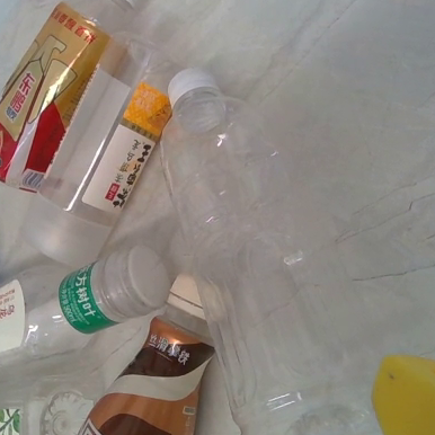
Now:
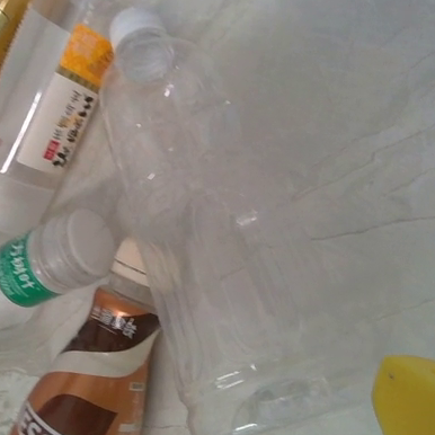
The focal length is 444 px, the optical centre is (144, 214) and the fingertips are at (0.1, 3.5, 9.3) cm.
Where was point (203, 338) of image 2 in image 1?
[253, 366]
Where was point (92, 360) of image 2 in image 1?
[150, 383]
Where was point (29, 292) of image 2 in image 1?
[90, 319]
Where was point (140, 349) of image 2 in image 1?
[192, 376]
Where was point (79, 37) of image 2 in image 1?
[141, 94]
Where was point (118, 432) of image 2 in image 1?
out of view
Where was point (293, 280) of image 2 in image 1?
[338, 315]
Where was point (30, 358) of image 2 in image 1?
[85, 382]
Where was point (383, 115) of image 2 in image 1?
[420, 169]
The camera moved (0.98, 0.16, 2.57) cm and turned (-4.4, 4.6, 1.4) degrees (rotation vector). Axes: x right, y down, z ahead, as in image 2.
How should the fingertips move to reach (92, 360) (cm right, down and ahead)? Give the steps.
Same point in image 1: (150, 383)
Lens distortion: small
Corrected for the turn = (150, 383) rotated by (4.4, -4.6, -1.4) degrees = (118, 345)
Parallax in x = 118 - 92 = 26 px
Pixels from centre = 118 - 144 = -26 px
Depth = (focal length × move right - pixels from centre × move ahead) / parallax = (444 × 0.98 - (-26) × 2.57) / 26 = (435.12 - (-66.82)) / 26 = 501.94 / 26 = 19.3 cm
Right of the camera = (x - centre x) × depth / focal length = (92 - 144) × 19.3 / 444 = -2.3 cm
Down from the camera = (y - centre y) × depth / focal length = (360 - 214) × 19.3 / 444 = 6.3 cm
Offset = (right, down, depth) - fingertips = (-2.3, 6.3, 19.3) - (0.1, 3.5, 9.3) = (-2.4, 2.8, 10.0) cm
If I closed now, would that point be between the fingertips? no
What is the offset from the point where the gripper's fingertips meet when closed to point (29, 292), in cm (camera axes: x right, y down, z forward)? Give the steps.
Same point in image 1: (90, 319)
Lens distortion: small
Corrected for the turn = (90, 319) rotated by (4.4, -4.6, -1.4) degrees = (57, 286)
Parallax in x = 57 - 29 = 28 px
Pixels from centre = 57 - 144 = -87 px
Depth = (focal length × move right - pixels from centre × move ahead) / parallax = (444 × 0.98 - (-87) × 2.57) / 28 = (435.12 - (-223.59)) / 28 = 658.71 / 28 = 23.5 cm
Right of the camera = (x - centre x) × depth / focal length = (29 - 144) × 23.5 / 444 = -6.1 cm
Down from the camera = (y - centre y) × depth / focal length = (292 - 214) × 23.5 / 444 = 4.1 cm
Offset = (right, down, depth) - fingertips = (-6.1, 4.1, 23.5) - (0.1, 3.5, 9.3) = (-6.2, 0.6, 14.2) cm
If I closed now, would that point be between the fingertips? no
